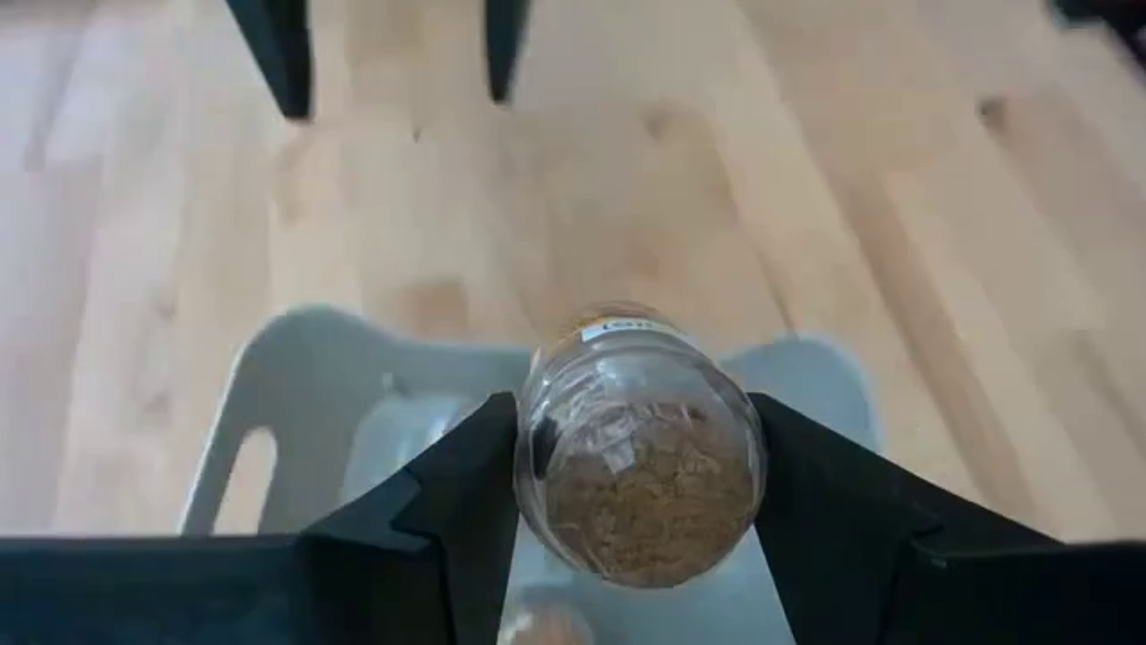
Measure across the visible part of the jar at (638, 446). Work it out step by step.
Real size: about 3.7 cm
Endpoints: (542, 542), (717, 368)
Size in pixels = sqrt((717 - 542)^2 + (542 - 368)^2) = 247 px
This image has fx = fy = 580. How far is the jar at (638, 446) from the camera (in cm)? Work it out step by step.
Distance from the camera = focal length * real size / size in pixels = 580 * 3.7 / 247 = 8.7 cm
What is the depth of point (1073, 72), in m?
0.312
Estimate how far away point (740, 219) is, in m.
0.286
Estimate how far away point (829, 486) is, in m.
0.073
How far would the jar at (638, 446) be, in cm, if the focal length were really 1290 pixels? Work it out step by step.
Distance from the camera = focal length * real size / size in pixels = 1290 * 3.7 / 247 = 19.3 cm
